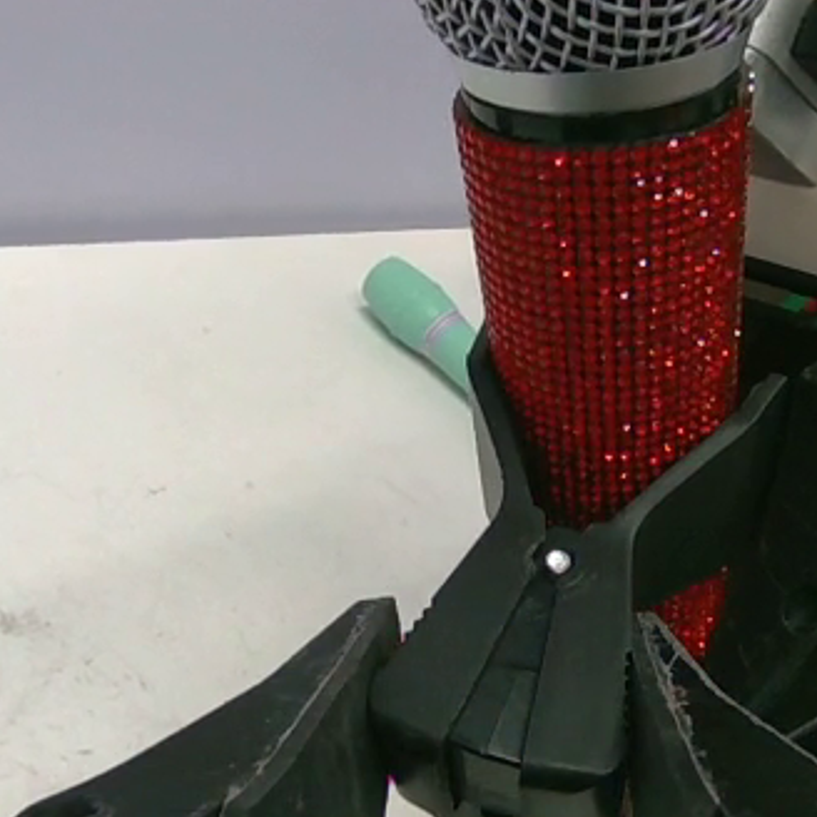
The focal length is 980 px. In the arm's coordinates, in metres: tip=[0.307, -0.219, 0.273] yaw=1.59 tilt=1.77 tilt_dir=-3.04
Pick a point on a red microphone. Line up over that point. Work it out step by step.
Red microphone: at (591, 26)
Spot straight below the gripper: (507, 629)
Offset right in the image ≈ -0.023 m (measured in the arm's xy plane; from this camera angle, the point appears right of the landing spot)
Offset up in the image ≈ 0.018 m
Image right, in the arm's axes = (cos(yaw), sin(yaw)) = (cos(1.59), sin(1.59)) = (-0.019, 1.000)
Image up, in the arm's axes = (-sin(yaw), cos(yaw)) = (-1.000, -0.019)
Move = offset right × image right + offset up × image up = -0.023 × (-0.019, 1.000) + 0.018 × (-1.000, -0.019) = (-0.018, -0.023) m
Target = tip + move = (0.307, -0.219) + (-0.018, -0.023) = (0.289, -0.242) m
Length of the move = √((-0.018)² + (-0.023)²) = 0.029 m
Already lined up (within 0.02 m)? 0.029 ≥ 0.02, so no
